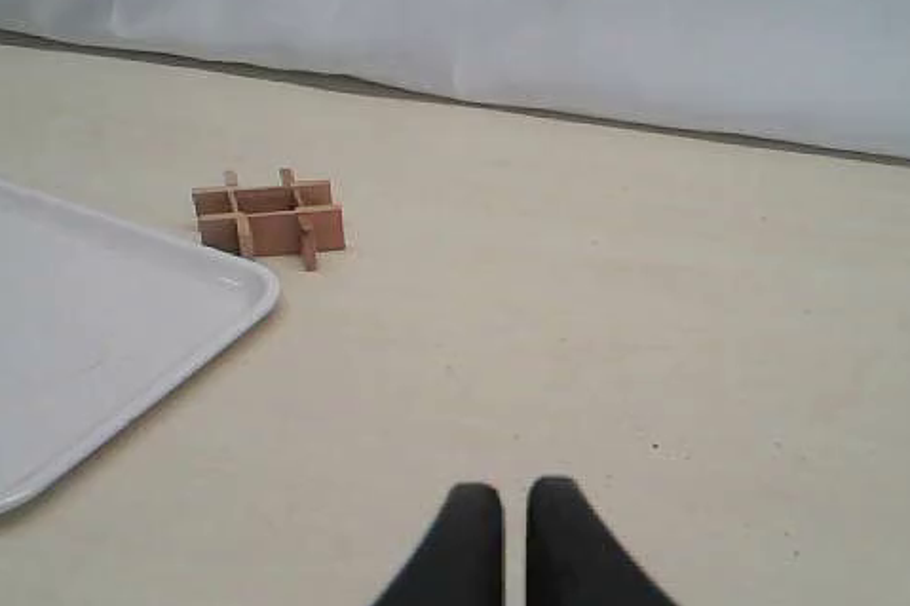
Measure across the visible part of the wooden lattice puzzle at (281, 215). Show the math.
True size ≈ 8.8 cm
Endpoints: (193, 199), (342, 227)
Apparent size = √((342 − 193)² + (227 − 199)²) = 152 px
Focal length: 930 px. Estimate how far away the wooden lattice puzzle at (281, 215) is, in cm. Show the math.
Distance from the camera = focal length × true size / apparent size = 930 × 8.8 / 152 = 53.8 cm
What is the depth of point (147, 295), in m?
0.471
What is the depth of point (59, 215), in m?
0.524
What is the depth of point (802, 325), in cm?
47.8
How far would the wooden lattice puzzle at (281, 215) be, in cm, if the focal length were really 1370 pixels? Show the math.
Distance from the camera = focal length × true size / apparent size = 1370 × 8.8 / 152 = 79.3 cm
